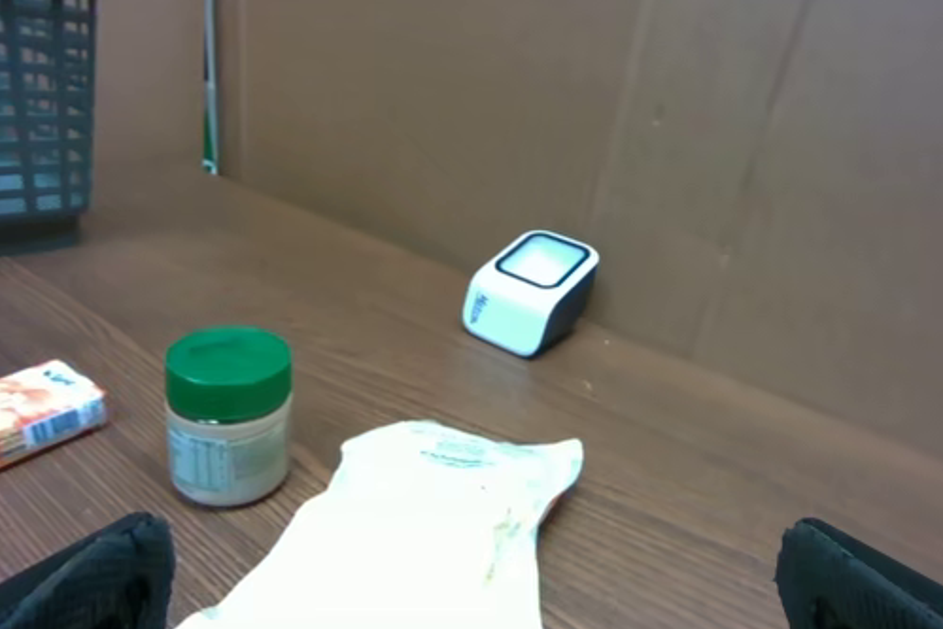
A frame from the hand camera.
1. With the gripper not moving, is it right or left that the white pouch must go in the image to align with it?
Right.
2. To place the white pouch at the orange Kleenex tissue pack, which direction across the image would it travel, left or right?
Left.
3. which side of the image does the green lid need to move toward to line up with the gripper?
Right.
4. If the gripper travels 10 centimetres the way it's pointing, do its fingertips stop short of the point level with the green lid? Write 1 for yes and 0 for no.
1
